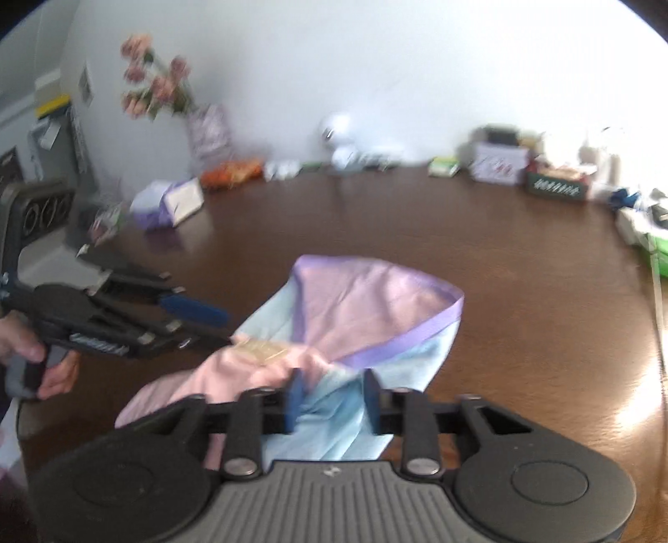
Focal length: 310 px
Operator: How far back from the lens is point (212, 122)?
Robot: 79.2 cm
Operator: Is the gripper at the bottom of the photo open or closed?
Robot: It is open.
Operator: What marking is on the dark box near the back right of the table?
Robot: It has white lettering on its side.
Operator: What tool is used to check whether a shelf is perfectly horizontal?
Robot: A spirit level.
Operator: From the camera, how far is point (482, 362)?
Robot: 19.0 cm
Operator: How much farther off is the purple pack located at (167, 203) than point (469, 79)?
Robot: 9.8 cm
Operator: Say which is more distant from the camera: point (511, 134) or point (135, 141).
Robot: Point (135, 141)
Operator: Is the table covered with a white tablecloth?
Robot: No, its brown surface is bare.
